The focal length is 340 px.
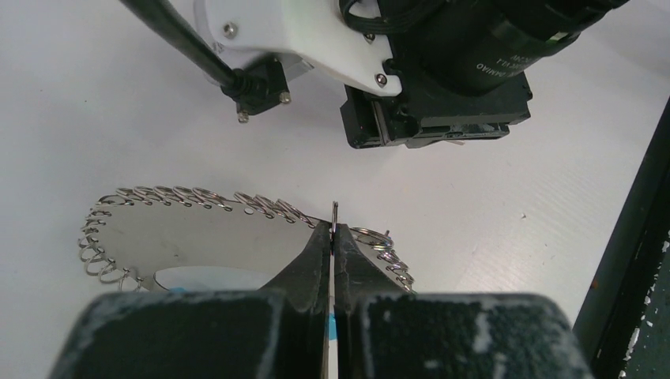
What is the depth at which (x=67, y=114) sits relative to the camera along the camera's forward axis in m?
0.266

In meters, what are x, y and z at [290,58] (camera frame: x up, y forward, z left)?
(0.047, 0.119, 0.017)

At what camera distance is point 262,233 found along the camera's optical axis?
162mm

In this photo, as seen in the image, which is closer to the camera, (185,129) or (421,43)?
(421,43)

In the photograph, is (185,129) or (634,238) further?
(634,238)

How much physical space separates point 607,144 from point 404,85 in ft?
0.921

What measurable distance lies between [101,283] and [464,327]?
0.266 metres

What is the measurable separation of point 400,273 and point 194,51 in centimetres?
13.3

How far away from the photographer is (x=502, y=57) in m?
0.126

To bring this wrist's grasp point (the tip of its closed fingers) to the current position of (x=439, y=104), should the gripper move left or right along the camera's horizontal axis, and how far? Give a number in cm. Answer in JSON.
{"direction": "right", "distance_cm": 4.5}

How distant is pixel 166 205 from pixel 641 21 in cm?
50.1

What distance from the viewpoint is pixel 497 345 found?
0.100 feet

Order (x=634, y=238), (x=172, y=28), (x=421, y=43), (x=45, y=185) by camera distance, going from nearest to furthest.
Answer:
(x=172, y=28)
(x=421, y=43)
(x=45, y=185)
(x=634, y=238)

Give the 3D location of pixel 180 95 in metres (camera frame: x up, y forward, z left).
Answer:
(0.081, 0.281, 0.131)

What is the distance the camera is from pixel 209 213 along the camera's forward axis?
6.24 inches

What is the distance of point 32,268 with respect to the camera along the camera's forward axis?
0.228 m

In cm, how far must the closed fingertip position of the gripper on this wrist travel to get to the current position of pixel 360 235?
1.9

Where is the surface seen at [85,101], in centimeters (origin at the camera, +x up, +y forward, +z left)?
(7.3, 27.1, 20.2)

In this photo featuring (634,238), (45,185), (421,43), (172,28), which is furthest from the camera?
(634,238)

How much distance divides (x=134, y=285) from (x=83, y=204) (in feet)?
0.247

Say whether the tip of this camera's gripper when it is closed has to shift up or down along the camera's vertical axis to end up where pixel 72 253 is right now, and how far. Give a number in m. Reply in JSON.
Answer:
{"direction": "down", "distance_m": 0.025}

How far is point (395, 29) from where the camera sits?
0.138 meters

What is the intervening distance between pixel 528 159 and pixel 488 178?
0.044m

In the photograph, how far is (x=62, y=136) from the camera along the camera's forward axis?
0.851ft

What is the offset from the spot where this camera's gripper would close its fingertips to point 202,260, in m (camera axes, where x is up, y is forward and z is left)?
(-0.019, 0.032, 0.070)

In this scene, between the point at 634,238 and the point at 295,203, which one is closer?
the point at 295,203

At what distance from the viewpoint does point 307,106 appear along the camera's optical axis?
0.952 ft
